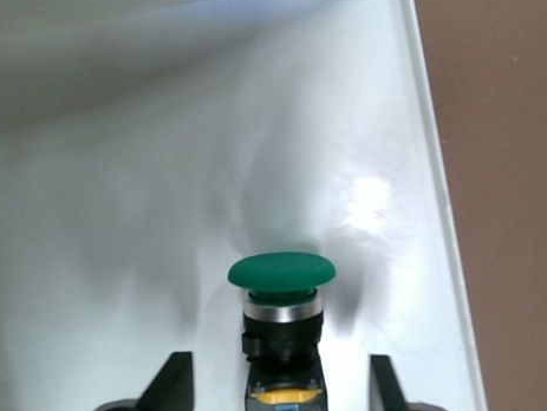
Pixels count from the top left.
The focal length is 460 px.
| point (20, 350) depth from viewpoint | 208 millimeters. |
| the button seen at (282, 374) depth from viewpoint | 174 millimeters. |
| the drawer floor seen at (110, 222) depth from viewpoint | 204 millimeters. |
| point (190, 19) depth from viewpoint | 195 millimeters. |
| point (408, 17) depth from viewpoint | 195 millimeters. |
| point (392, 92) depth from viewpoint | 198 millimeters. |
